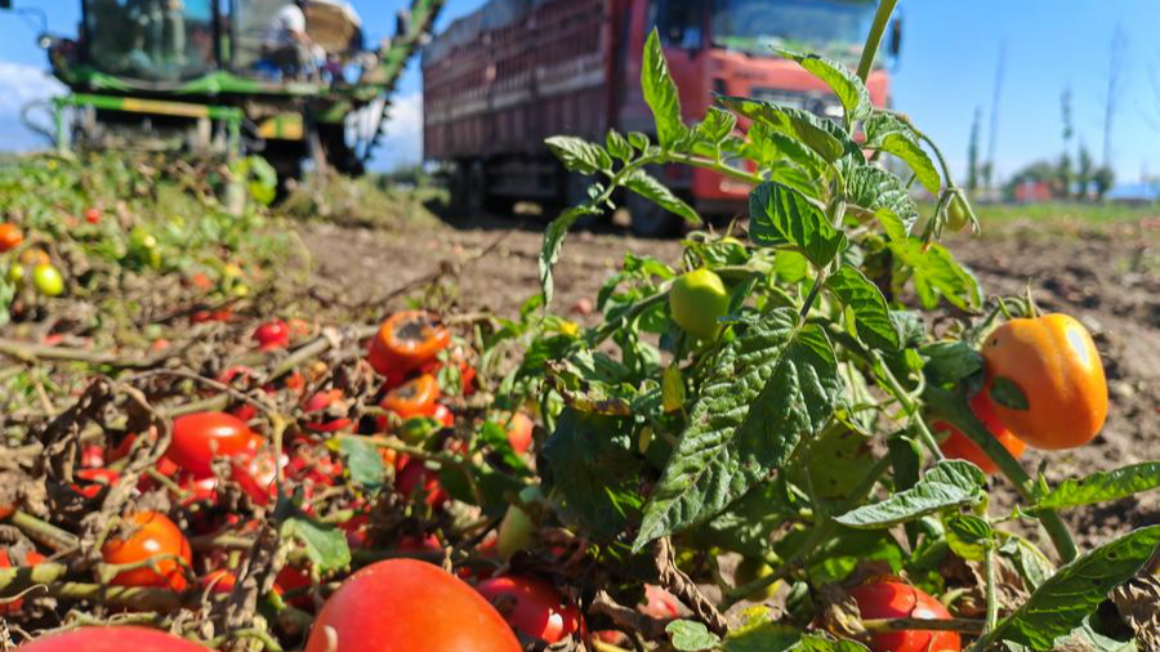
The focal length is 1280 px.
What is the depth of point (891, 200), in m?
0.479
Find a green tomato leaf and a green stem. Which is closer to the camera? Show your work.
Green tomato leaf: at (746, 421), depth ~ 46.2 cm
Green stem: at (1002, 459), depth ~ 53.5 cm
Compare the depths: 46.2 < 53.5
Closer to the camera: green tomato leaf
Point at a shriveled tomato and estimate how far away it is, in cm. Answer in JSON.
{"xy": [1047, 380], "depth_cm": 53.6}
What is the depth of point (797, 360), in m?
0.467
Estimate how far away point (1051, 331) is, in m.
0.545
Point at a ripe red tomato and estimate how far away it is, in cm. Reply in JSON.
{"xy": [532, 607], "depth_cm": 54.5}
